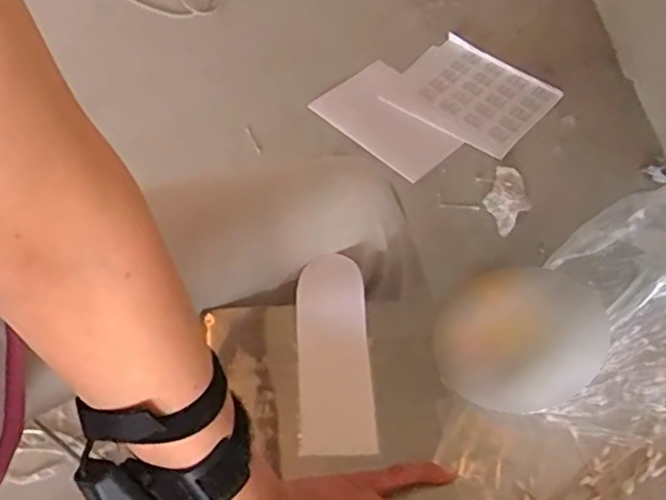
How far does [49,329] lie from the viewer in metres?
0.305

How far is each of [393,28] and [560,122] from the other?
1.684 ft

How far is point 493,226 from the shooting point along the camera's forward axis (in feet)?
3.886

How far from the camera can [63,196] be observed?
0.847 ft

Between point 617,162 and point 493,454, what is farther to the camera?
point 617,162

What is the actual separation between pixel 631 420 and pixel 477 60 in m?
1.119

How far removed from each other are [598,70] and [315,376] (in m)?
1.218

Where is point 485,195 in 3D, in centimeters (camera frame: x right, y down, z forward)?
(28.5, -10.2, 120.8)

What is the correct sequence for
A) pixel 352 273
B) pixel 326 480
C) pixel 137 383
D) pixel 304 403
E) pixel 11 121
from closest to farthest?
pixel 11 121 < pixel 137 383 < pixel 326 480 < pixel 304 403 < pixel 352 273

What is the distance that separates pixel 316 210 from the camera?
595 mm

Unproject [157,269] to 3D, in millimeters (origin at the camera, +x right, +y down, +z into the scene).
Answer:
(-82, 9, 302)

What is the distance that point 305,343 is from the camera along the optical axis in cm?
54.8

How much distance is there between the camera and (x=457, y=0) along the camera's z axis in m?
1.565

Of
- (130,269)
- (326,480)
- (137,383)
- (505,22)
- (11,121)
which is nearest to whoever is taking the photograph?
(11,121)

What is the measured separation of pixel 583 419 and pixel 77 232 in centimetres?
37.4

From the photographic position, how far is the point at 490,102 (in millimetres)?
1355

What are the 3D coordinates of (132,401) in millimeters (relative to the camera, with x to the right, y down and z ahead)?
(-101, 76, 326)

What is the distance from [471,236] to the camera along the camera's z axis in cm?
118.5

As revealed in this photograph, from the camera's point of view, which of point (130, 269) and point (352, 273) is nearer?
point (130, 269)

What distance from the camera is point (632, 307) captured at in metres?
0.427

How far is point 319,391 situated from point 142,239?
0.268 m

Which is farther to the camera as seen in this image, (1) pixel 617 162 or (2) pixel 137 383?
(1) pixel 617 162

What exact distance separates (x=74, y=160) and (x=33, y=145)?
2.2 centimetres
